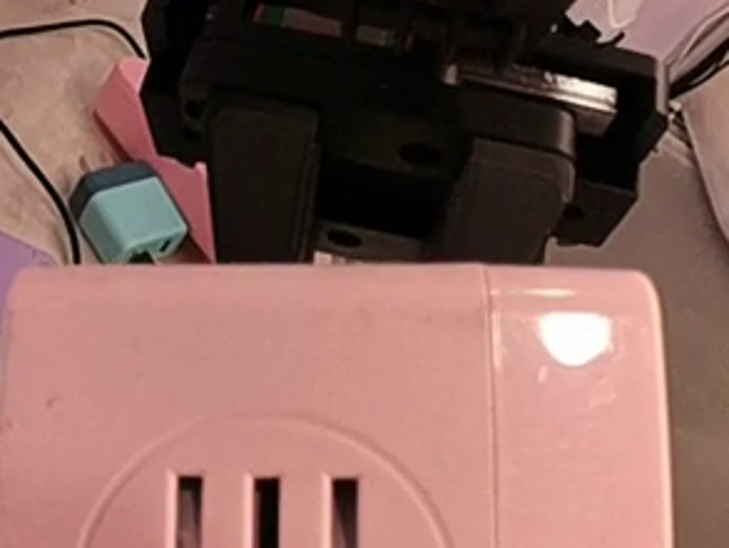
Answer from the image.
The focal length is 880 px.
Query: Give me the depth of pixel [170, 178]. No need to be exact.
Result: 426 mm
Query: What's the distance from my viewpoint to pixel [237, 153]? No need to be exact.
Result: 145 mm
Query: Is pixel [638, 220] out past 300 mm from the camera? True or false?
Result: true
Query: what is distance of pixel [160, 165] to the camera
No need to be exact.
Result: 429 mm
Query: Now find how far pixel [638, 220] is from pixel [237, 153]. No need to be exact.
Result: 647 mm
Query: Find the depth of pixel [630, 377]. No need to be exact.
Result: 69 mm
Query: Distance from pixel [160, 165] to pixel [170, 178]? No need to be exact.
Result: 9 mm
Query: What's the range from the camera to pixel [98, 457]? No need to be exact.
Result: 65 mm
